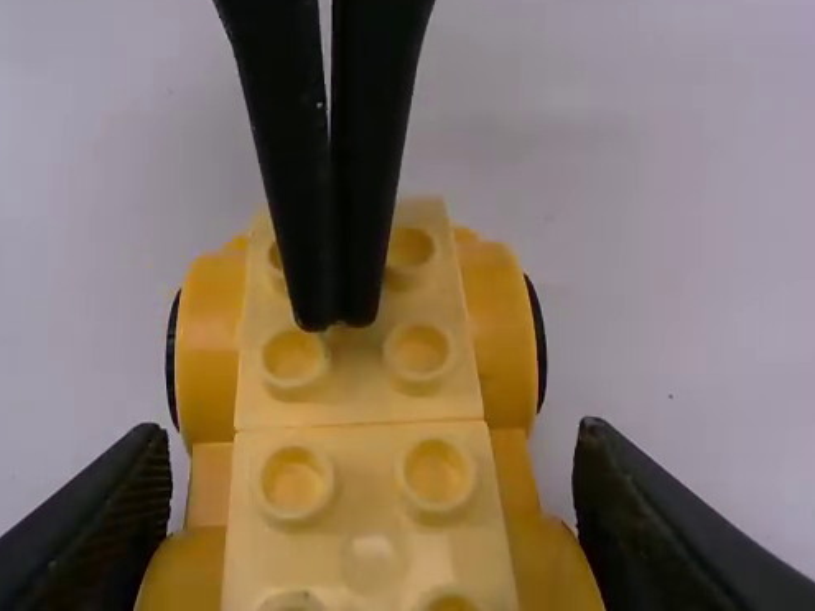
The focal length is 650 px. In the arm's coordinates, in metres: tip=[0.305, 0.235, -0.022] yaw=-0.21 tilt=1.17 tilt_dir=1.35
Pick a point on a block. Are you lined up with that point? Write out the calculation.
Block: pixel (372, 516)
Where the gripper would land if lowered straight down: (370, 460)
Error right in the picture ≈ 0.000 m
Error up in the picture ≈ -0.014 m
Picture right, in the arm's axes = (cos(yaw), sin(yaw)) = (cos(-0.21), sin(-0.21)) = (0.978, -0.208)
Picture up, in the arm's axes = (-sin(yaw), cos(yaw)) = (0.208, 0.978)
Move = error right × picture right + error up × picture up = 0.000 × (0.978, -0.208) + (-0.014) × (0.208, 0.978) = (-0.003, -0.014) m
New position = tip + move = (0.305, 0.235) + (-0.003, -0.014) = (0.302, 0.221) m
Distance to move = √((-0.003)² + (-0.014)²) = 0.014 m
Lined up (within 0.02 m)? 0.014 < 0.02, so yes
